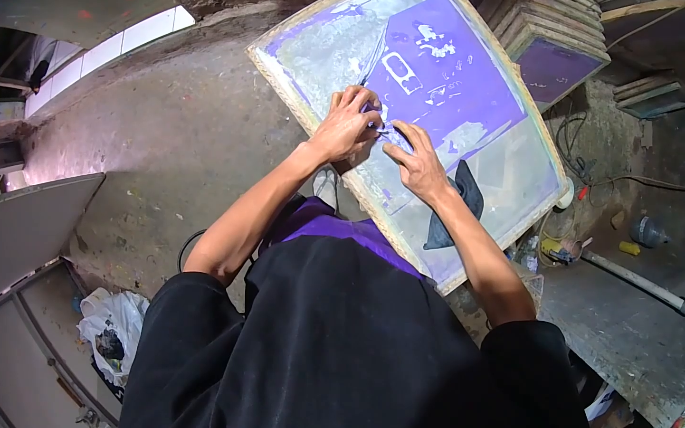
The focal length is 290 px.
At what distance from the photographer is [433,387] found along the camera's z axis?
0.644 feet

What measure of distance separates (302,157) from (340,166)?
106mm

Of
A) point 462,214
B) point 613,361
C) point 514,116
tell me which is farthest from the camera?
point 613,361

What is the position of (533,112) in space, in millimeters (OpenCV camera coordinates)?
(414, -241, 522)

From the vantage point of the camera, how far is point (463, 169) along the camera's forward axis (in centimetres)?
53.6

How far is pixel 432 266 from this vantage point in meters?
0.580

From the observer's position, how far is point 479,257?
0.416 metres

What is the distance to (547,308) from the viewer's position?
121.1 cm

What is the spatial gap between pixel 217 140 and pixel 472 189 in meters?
1.134

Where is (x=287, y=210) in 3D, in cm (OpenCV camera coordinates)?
(-10.3, -0.8, 54.8)

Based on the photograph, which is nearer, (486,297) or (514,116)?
(486,297)

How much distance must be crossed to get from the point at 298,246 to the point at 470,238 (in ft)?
0.879

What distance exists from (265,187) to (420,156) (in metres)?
0.254

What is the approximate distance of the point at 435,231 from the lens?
558 mm

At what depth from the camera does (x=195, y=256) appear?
336 mm

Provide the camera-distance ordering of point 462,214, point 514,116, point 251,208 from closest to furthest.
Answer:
point 251,208, point 462,214, point 514,116

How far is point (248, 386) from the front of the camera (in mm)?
178

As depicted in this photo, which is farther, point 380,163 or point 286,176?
point 380,163

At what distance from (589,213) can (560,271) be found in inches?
21.07

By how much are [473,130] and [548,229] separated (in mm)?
1532

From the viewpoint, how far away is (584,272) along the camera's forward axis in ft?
4.637

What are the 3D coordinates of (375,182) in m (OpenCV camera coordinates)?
(0.061, -0.057, 0.536)

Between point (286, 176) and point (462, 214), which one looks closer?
point (286, 176)
